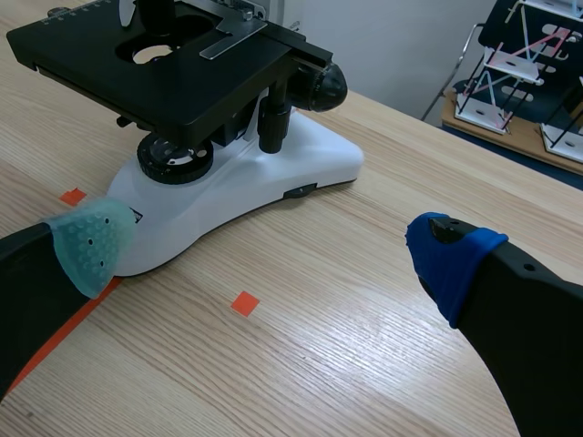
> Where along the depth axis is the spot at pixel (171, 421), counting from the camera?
0.262 m.
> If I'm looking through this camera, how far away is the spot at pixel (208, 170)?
0.319 m.
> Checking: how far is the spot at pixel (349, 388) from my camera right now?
0.297 m.
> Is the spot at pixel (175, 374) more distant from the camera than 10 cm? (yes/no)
Yes.
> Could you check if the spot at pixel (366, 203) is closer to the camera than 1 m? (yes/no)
Yes.
